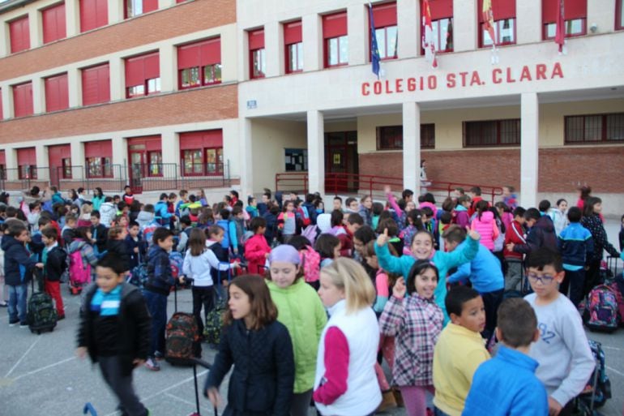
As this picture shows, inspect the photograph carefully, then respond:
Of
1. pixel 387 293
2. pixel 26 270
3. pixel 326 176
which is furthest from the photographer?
pixel 326 176

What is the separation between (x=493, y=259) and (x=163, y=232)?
3920 millimetres

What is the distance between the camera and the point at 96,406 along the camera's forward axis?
17.6ft

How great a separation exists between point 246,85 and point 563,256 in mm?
17031

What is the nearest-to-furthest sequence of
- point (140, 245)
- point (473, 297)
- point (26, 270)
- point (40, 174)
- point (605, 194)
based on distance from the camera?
point (473, 297) → point (26, 270) → point (140, 245) → point (605, 194) → point (40, 174)

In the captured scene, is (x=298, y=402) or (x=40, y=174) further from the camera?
(x=40, y=174)

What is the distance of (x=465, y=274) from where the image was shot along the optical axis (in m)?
5.77

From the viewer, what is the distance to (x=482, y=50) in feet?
54.9

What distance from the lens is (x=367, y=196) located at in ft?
39.7

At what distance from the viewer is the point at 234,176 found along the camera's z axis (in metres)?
23.0

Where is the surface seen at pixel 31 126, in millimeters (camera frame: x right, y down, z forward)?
(-16924, -4933, 31547)

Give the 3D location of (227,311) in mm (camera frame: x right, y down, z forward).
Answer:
(-579, 709, 3578)

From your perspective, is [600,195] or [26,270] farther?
[600,195]

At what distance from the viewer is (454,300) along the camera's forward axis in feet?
10.8

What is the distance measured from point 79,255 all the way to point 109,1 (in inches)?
838

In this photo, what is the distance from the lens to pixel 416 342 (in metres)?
3.91

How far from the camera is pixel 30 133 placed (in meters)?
31.7

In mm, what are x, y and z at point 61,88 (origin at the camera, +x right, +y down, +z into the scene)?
(-14314, -6821, 29969)

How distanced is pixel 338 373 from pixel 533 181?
590 inches

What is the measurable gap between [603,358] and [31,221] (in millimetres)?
12807

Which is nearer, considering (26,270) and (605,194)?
(26,270)

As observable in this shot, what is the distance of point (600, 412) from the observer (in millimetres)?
4902

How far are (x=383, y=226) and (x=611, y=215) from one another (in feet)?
46.5
